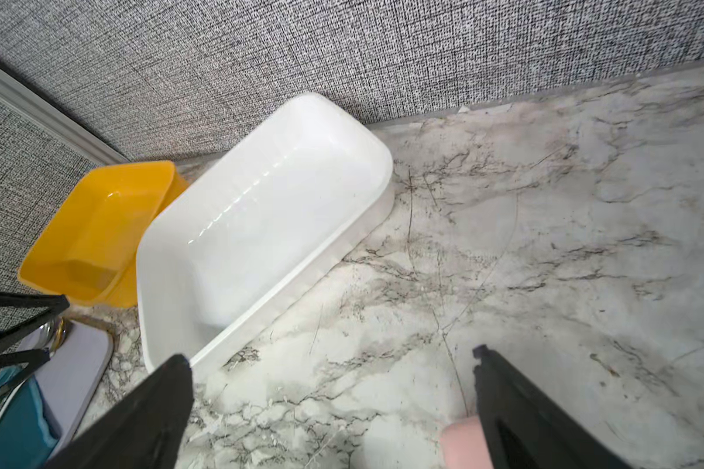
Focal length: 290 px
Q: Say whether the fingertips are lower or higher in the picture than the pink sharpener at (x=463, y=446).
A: The fingertips are higher in the picture.
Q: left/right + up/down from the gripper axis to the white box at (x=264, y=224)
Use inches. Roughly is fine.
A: The alignment correction needed for the white box at (x=264, y=224) in the gripper frame is 4 inches to the left and 6 inches down.
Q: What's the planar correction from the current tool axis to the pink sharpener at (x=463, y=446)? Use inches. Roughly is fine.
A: The gripper should go 3 inches to the right and 5 inches down.
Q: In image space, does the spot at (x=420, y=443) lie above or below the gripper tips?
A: The spot at (x=420, y=443) appears below the gripper tips in the shot.
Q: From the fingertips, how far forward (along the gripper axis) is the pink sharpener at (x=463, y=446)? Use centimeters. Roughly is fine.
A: That'd be 4 centimeters.
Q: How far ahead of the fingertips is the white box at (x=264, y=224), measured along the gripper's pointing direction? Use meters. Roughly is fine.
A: Approx. 0.34 meters.
